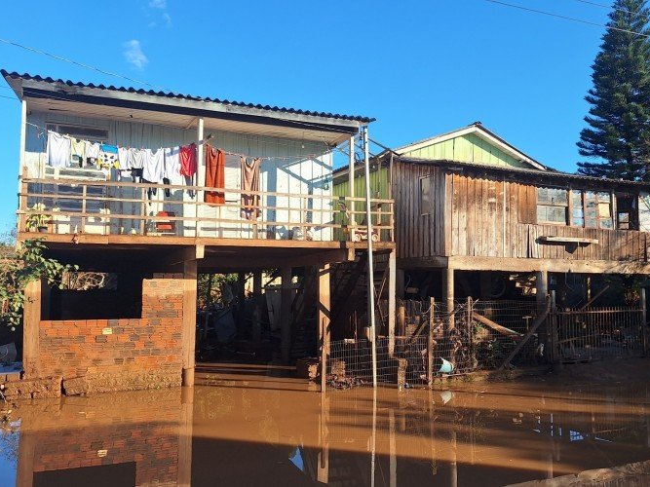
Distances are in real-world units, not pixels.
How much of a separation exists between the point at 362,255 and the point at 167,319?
547cm

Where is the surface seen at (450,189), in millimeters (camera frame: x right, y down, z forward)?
(3343, -1437, 14980)

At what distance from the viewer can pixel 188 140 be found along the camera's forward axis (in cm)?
1402

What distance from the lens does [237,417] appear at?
32.7ft

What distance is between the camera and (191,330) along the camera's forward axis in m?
12.5

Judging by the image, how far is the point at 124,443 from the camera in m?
8.21

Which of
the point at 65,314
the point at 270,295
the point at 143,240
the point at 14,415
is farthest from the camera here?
the point at 270,295

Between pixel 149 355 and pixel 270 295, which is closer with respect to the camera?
pixel 149 355

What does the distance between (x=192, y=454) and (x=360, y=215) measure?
34.3 feet

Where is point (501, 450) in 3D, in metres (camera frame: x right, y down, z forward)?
(2.45, 2.88, 7.81)

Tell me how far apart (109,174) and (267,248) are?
3.93 metres

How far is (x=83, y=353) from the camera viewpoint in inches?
455

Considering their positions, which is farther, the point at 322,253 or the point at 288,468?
the point at 322,253

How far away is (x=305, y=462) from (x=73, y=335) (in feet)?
20.6

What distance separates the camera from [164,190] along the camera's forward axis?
13.5 m

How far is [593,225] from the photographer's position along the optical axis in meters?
17.0

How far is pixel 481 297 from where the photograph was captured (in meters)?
18.7

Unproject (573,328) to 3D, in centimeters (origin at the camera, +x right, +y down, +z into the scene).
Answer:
(735, 252, 1651)

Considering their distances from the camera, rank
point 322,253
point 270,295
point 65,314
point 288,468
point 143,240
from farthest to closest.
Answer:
point 270,295, point 65,314, point 322,253, point 143,240, point 288,468

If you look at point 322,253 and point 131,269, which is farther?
point 131,269

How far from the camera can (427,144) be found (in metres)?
23.4

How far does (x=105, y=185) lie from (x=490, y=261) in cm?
971

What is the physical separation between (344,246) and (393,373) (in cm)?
314
